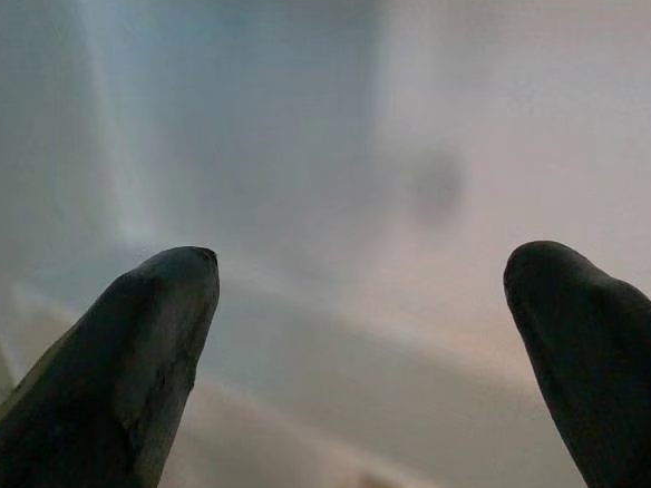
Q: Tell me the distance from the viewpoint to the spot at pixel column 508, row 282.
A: 9.8 cm.
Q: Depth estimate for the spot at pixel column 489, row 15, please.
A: 12.9 cm.
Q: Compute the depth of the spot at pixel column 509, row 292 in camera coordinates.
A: 9.7 cm.
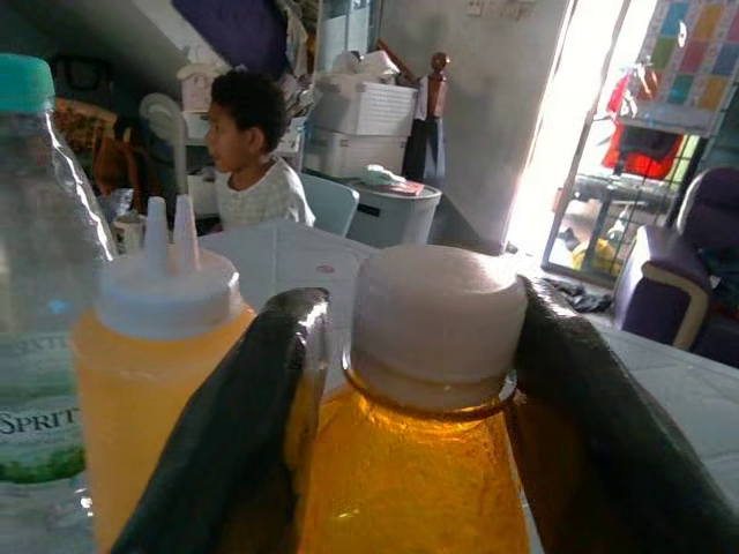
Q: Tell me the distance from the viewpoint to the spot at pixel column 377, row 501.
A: 8.2 cm.
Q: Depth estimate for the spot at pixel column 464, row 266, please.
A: 8.3 cm.
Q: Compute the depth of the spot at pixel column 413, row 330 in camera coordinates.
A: 7.3 cm.
